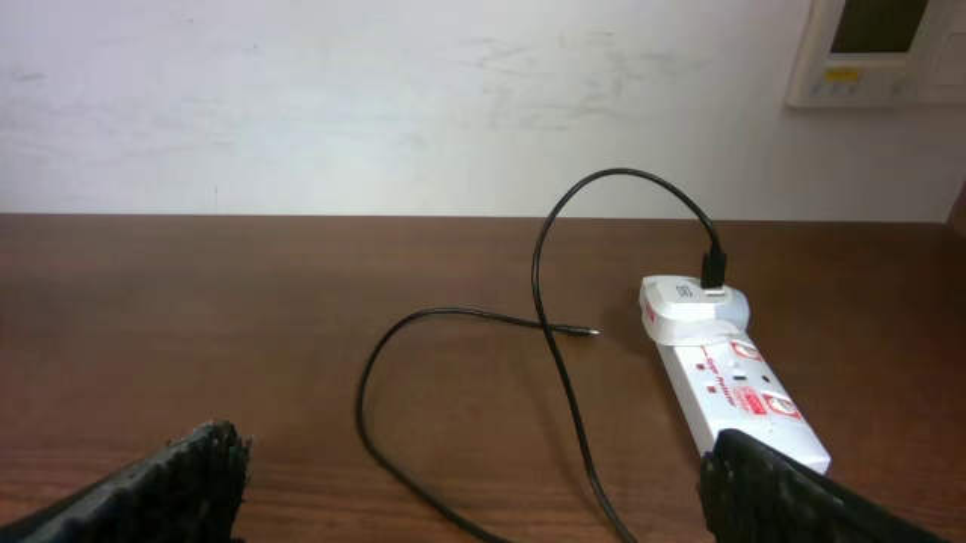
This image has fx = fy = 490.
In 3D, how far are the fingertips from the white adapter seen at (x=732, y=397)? approx 273 mm
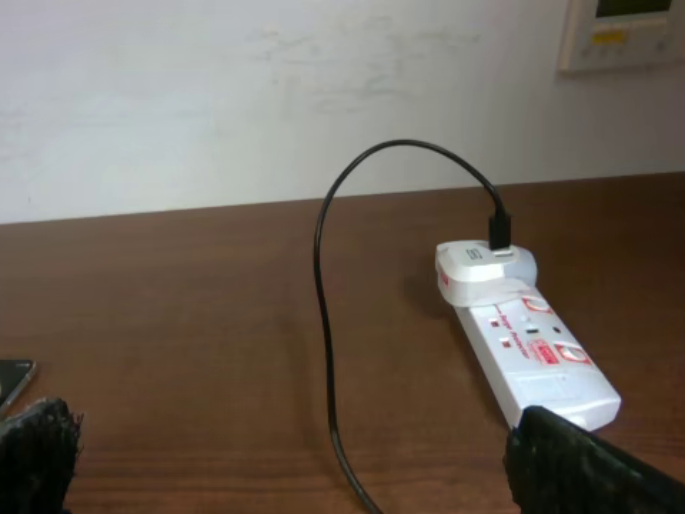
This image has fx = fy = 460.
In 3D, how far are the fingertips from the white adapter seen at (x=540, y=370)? approx 257 mm
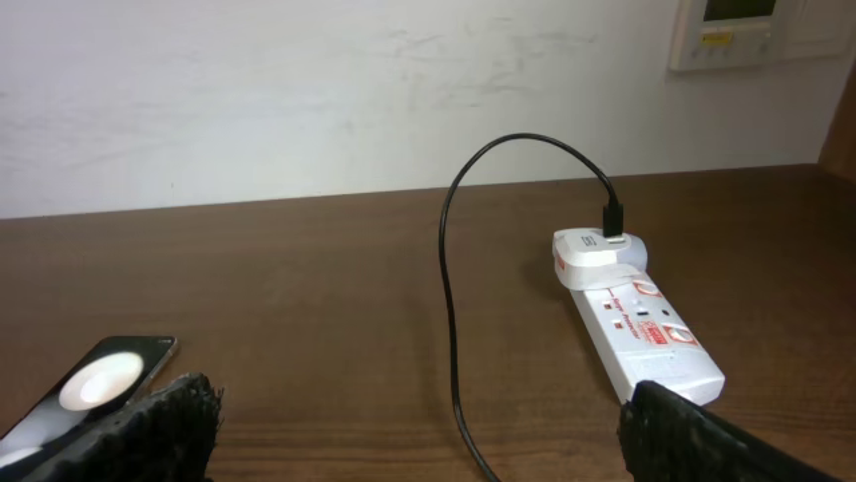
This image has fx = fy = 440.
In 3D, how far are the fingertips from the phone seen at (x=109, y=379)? approx 349 mm
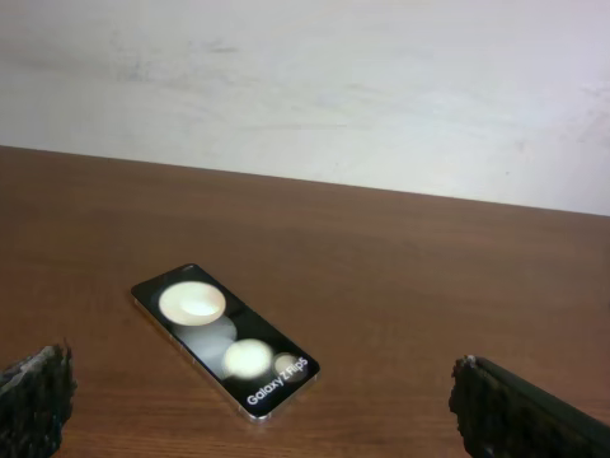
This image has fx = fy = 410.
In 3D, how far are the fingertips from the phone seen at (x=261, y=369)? approx 221 mm
